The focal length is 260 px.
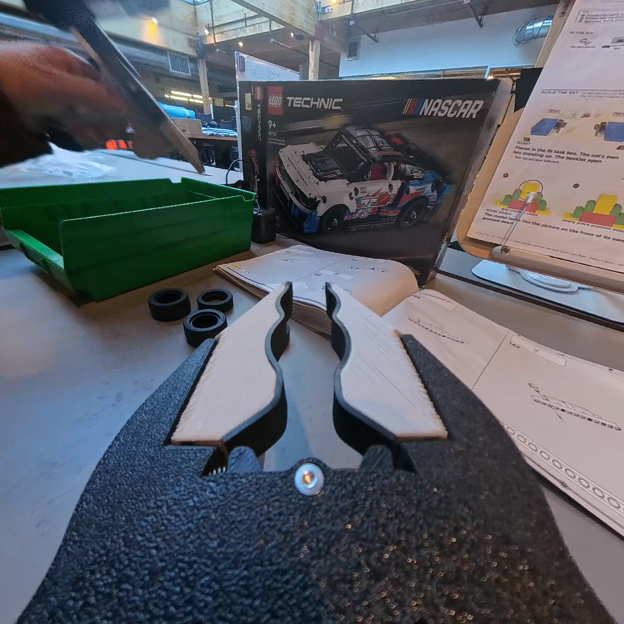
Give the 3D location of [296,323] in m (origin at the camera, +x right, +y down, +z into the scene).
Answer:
(-0.019, 0.014, 0.323)

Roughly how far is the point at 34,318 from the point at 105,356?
0.12 meters

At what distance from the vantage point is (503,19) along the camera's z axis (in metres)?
4.41

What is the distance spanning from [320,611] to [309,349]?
0.817 ft

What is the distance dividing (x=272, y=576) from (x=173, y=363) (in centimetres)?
24.9

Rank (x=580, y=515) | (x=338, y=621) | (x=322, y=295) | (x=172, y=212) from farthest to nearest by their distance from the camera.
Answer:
(x=172, y=212)
(x=322, y=295)
(x=580, y=515)
(x=338, y=621)

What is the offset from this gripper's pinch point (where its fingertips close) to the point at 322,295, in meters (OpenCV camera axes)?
(0.013, -0.005, 0.158)

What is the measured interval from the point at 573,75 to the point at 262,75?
10.352ft

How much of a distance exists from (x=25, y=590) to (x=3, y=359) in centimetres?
20.8

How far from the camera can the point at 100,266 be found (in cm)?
30.8

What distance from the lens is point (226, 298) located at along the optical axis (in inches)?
13.76

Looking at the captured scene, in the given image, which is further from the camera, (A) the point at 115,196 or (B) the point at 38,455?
(A) the point at 115,196

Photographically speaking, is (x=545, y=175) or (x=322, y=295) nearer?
(x=322, y=295)

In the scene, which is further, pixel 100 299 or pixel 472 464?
pixel 100 299

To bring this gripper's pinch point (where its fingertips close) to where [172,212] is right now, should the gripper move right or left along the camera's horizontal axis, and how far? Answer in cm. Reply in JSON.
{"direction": "left", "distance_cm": 18.7}

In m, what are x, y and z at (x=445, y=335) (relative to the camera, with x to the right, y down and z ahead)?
(0.156, 0.028, 0.306)

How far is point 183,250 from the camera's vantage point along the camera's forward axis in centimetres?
39.2

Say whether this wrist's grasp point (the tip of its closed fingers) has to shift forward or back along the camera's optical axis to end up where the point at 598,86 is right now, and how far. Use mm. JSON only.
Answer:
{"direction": "forward", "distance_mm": 211}

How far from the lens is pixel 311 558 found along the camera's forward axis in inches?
1.65

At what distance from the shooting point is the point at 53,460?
6.89 inches

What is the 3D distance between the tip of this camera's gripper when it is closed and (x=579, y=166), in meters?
0.47

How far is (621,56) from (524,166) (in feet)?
0.59

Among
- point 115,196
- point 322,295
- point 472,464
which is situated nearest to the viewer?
point 472,464

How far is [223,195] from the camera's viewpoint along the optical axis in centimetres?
50.5

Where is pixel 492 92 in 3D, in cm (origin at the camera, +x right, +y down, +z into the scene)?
(20.0, -24.3, 28.9)

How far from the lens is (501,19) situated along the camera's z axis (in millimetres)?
4428

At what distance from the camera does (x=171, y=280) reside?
0.39 meters
